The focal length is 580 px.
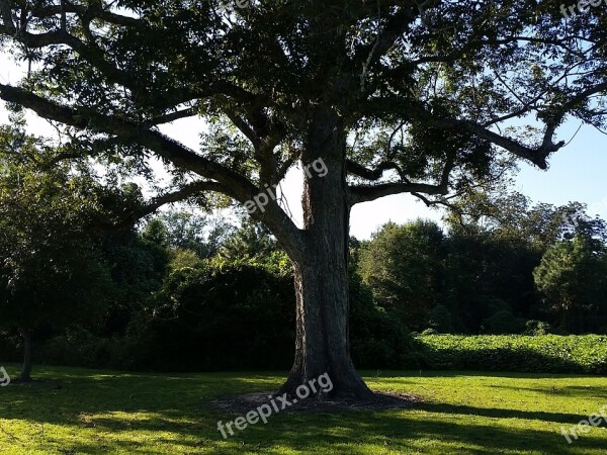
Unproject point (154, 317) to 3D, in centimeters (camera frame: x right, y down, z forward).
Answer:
(-567, 344, 2185)

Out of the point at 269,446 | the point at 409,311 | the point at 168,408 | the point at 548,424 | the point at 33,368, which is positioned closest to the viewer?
the point at 269,446

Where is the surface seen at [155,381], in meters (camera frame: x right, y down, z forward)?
(-4.51, 4.69, 17.52)

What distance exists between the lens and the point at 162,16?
1030 cm

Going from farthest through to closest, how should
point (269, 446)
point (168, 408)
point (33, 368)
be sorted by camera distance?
point (33, 368), point (168, 408), point (269, 446)

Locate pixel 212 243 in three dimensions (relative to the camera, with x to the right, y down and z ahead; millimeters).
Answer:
(-11722, 2027, 74544)

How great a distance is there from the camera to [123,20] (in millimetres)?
11303

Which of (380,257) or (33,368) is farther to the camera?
(380,257)

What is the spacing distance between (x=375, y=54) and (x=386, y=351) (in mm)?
13616

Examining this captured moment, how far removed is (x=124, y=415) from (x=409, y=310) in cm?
3907

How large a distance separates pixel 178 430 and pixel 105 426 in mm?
1390

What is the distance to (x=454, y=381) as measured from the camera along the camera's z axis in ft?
53.8

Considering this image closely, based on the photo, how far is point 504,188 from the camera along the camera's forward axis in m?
16.0

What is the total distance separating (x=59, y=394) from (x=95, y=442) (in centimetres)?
692

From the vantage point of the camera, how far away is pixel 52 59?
33.6 feet

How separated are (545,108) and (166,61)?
7.40 m

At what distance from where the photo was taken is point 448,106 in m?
14.0

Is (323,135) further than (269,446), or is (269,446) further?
(323,135)

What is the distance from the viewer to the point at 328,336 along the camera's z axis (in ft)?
38.5

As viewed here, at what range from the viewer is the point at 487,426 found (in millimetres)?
9185

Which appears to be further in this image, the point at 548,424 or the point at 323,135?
the point at 323,135

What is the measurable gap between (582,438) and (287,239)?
621 cm

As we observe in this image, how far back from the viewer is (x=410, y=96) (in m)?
10.9
